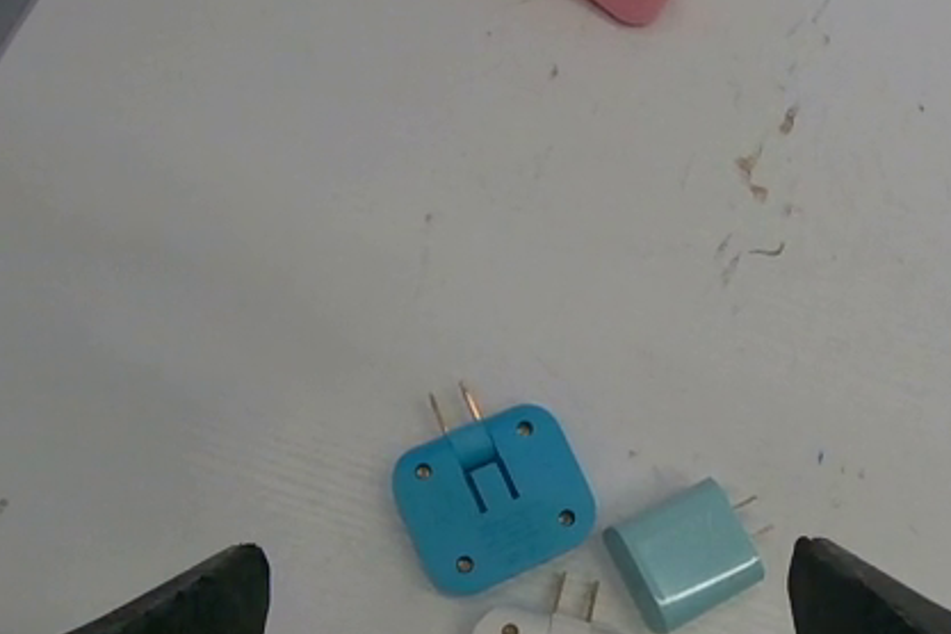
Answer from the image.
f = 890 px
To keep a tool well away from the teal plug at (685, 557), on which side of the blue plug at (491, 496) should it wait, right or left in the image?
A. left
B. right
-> A
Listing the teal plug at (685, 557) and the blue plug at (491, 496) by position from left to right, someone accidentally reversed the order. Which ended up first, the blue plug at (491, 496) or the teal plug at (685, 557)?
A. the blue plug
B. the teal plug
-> B
